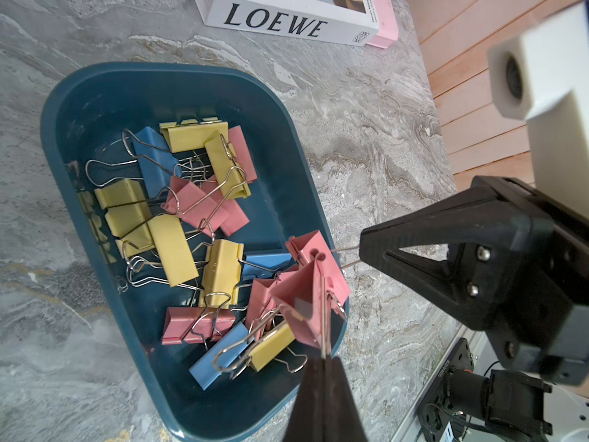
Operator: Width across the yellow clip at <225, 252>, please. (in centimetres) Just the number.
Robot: 3.0
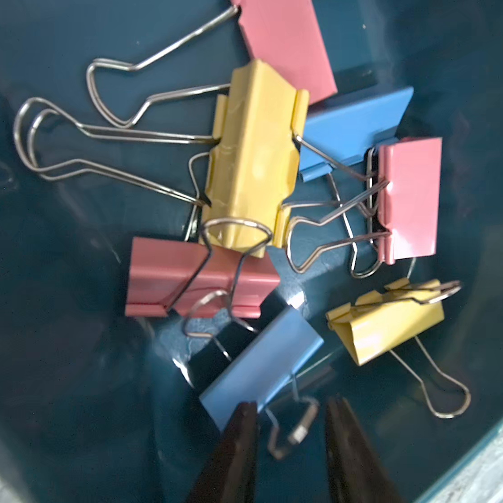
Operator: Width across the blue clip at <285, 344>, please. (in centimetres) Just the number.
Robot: 2.1
